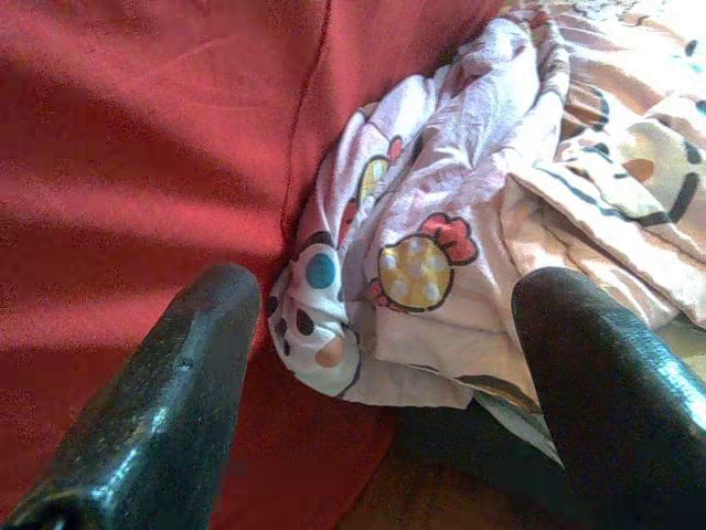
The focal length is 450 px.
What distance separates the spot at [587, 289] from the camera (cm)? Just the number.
8
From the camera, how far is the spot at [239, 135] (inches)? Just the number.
8
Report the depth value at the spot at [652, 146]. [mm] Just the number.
392
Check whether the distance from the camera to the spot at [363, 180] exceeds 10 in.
Yes.
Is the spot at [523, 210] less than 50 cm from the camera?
Yes.
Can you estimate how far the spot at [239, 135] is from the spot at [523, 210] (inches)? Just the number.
10
